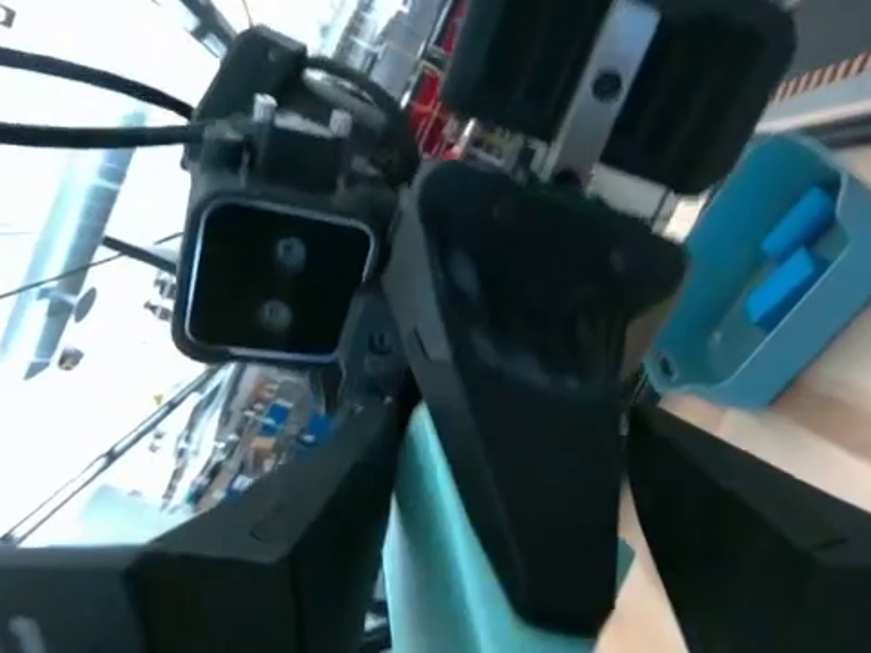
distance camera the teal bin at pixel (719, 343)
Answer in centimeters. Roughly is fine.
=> ~53 centimeters
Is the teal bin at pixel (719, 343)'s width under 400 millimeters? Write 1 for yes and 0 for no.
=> 1
